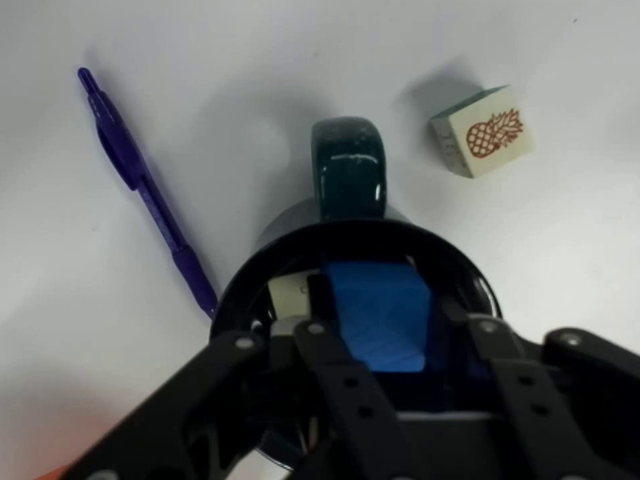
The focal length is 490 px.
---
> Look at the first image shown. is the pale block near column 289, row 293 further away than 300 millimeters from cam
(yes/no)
no
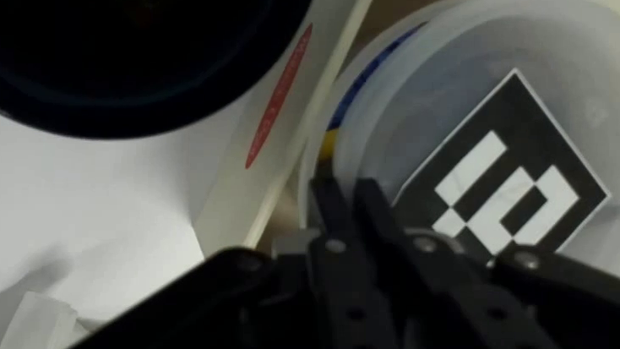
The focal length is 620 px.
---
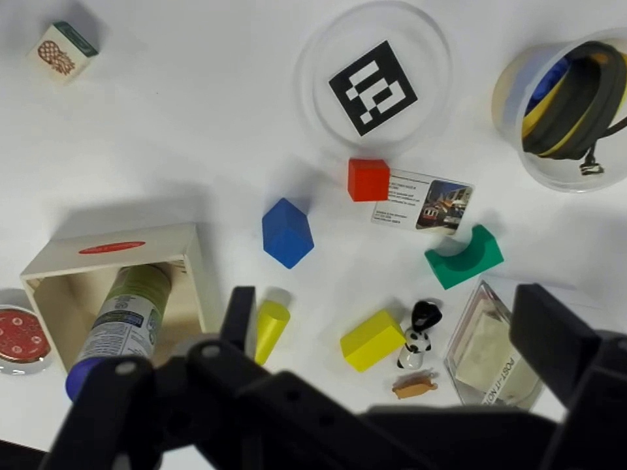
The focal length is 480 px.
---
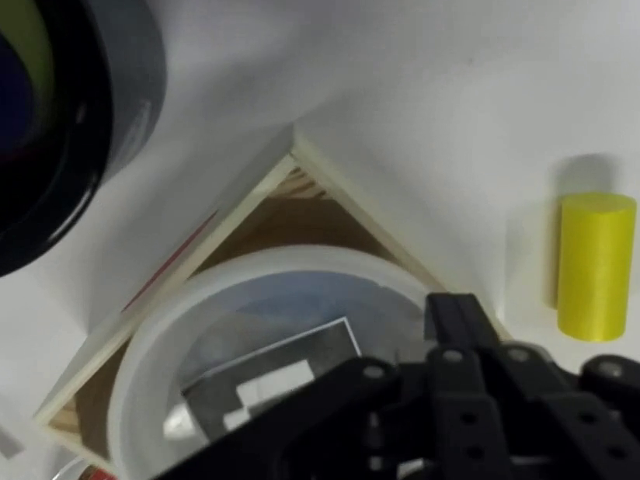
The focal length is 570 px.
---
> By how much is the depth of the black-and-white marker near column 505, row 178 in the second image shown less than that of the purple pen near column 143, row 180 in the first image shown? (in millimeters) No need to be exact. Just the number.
45
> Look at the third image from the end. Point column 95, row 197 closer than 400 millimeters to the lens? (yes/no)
yes
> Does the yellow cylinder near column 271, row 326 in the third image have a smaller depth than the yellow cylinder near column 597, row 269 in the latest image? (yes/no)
no
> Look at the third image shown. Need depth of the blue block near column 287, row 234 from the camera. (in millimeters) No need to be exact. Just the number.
383
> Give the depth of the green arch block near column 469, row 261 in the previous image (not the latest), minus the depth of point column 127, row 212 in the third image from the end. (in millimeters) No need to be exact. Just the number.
211
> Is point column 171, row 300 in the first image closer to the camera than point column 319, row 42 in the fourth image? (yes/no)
no
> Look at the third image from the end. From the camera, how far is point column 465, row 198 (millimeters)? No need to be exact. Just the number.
193
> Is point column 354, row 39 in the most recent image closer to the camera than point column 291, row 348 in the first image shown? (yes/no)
no
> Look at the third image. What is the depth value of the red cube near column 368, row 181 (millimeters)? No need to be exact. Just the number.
399
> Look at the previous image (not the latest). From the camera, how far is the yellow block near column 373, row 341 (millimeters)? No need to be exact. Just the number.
479
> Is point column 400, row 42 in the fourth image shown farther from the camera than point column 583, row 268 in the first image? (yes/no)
no
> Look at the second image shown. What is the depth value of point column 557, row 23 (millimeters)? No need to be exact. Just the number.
190
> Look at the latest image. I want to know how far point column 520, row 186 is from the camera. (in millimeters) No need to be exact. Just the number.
248
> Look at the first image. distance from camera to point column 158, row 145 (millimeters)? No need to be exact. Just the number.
243
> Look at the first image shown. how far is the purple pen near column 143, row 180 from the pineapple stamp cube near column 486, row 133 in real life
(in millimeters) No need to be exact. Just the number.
165
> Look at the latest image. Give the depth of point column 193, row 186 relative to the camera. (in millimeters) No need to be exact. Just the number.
242
